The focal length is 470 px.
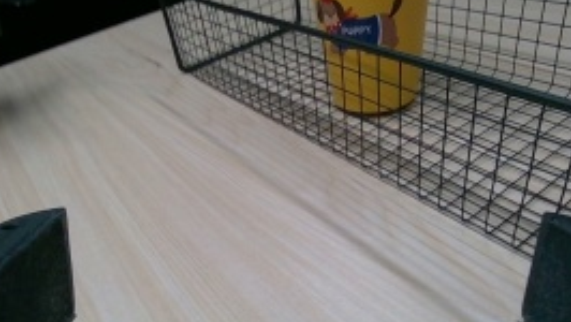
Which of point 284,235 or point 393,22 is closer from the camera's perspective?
point 284,235

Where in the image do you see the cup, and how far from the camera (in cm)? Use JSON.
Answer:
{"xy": [363, 18], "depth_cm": 28.1}

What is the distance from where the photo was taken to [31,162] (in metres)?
0.345

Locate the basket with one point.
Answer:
[492, 129]

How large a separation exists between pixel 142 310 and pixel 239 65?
0.277 metres

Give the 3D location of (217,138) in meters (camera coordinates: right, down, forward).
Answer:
(-0.049, -0.016, 0.333)

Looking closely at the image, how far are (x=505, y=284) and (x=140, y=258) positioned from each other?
0.173 meters

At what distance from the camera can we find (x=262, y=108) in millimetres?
362

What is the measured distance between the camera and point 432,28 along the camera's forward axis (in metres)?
0.445

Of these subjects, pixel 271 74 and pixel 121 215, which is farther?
pixel 271 74

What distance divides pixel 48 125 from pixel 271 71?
7.89 inches

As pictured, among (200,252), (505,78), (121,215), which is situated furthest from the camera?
(505,78)

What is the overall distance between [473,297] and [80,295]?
0.599 ft

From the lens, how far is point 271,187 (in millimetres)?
276

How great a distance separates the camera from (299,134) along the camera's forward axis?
32.3 cm

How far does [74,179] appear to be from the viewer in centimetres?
31.5

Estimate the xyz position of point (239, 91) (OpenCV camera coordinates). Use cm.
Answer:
(-3.9, -5.8, 39.2)

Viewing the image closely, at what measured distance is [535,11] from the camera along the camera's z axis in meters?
0.445

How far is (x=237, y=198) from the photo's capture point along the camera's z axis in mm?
271
